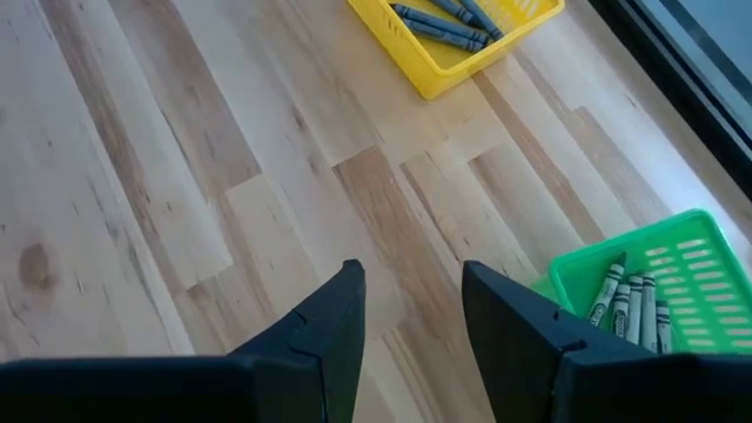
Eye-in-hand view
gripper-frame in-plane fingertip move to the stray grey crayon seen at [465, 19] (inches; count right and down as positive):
[+2.2, -3.7]
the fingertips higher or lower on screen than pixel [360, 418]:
higher
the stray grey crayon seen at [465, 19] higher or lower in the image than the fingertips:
higher
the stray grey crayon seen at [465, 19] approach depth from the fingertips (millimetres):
255
